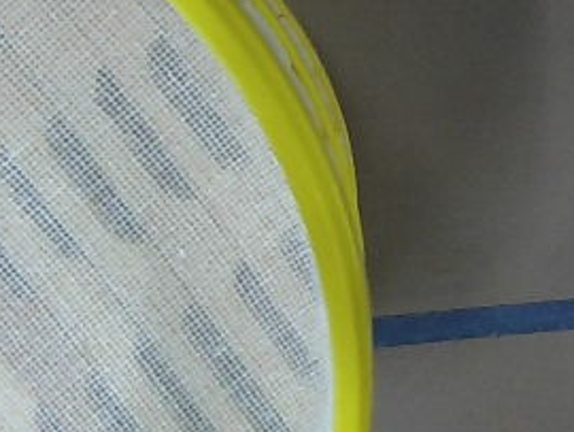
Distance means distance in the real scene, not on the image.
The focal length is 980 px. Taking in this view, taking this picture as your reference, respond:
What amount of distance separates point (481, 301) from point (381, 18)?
0.093 m

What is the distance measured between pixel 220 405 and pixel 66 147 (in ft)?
0.216

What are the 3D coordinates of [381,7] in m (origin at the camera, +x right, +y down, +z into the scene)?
(0.028, -0.061, 0.283)

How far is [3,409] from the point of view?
22.8cm

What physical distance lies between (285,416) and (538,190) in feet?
0.386

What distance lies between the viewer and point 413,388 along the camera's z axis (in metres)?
0.314

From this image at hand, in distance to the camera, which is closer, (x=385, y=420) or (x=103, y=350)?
(x=103, y=350)

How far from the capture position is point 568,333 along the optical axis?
0.306 metres

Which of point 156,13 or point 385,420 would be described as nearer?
point 156,13

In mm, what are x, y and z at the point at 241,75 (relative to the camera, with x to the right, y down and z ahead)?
(-8, -24, 168)

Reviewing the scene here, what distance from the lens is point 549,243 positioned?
29.9 centimetres

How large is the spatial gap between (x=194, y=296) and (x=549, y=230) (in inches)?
5.09

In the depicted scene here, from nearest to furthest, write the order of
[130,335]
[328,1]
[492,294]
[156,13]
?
1. [156,13]
2. [130,335]
3. [328,1]
4. [492,294]

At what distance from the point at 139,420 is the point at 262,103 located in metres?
0.091

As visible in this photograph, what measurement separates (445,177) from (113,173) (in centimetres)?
11.9

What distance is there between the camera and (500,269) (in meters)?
0.302

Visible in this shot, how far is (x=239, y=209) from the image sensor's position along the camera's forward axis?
21.1cm

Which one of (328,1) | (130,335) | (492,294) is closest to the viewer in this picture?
(130,335)

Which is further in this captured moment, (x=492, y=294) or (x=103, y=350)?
(x=492, y=294)

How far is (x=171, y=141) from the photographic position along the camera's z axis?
20.8 cm

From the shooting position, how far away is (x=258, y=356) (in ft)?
0.720

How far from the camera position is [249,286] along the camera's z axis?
0.706 ft

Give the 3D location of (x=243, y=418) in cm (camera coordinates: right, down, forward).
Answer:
(-0.9, 4.5, 22.4)
